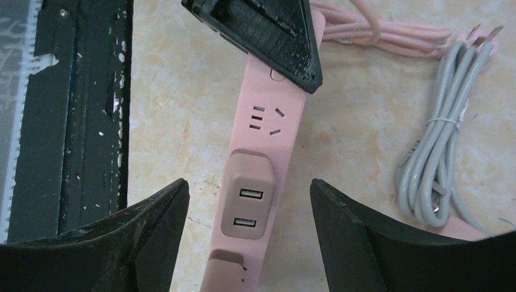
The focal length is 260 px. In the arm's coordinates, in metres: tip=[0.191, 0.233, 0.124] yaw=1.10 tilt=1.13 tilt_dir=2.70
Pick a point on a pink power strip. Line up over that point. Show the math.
Pink power strip: pixel (271, 100)
Where the gripper would land: (251, 184)
Gap right in the image ≈ 0.012 m
Gap up in the image ≈ 0.056 m
Image right, in the arm's axes = (cos(yaw), sin(yaw)) = (cos(1.10), sin(1.10)) = (0.454, 0.891)
Image up, in the arm's axes = (-sin(yaw), cos(yaw)) = (-0.891, 0.454)
Move = gap right × image right + gap up × image up = 0.012 × (0.454, 0.891) + 0.056 × (-0.891, 0.454) = (-0.044, 0.036) m
Target = tip + move = (0.191, 0.233) + (-0.044, 0.036) = (0.147, 0.269) m
Length of the move = √((-0.044)² + 0.036²) = 0.057 m
Lined up before the move (within 0.02 m)? 0.057 ≥ 0.02, so no
